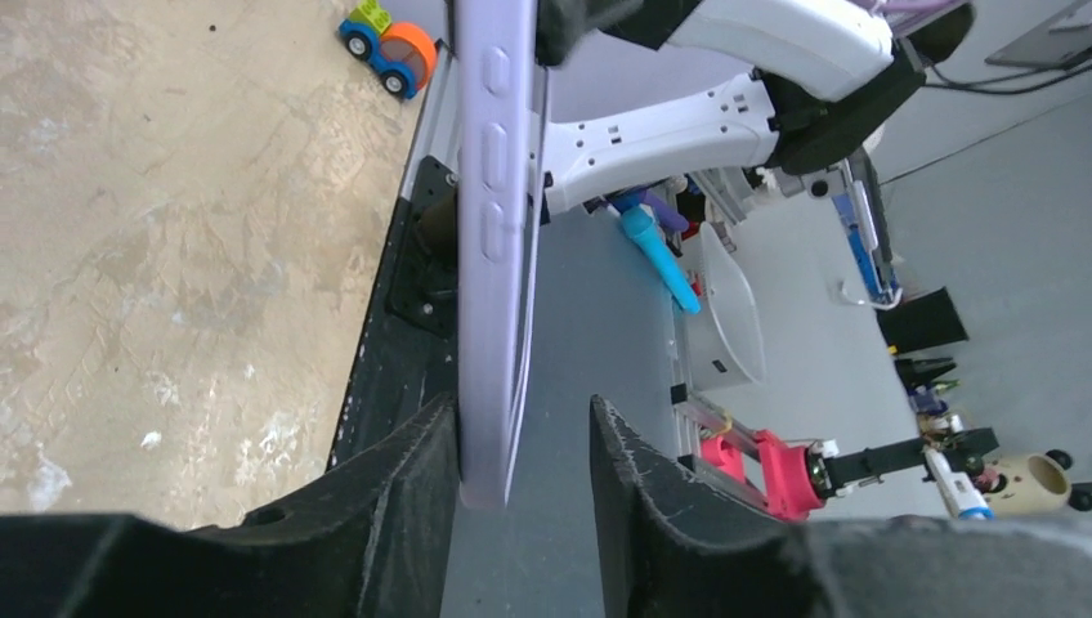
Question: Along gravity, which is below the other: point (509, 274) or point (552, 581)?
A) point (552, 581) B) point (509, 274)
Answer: A

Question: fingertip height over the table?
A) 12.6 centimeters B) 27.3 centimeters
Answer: B

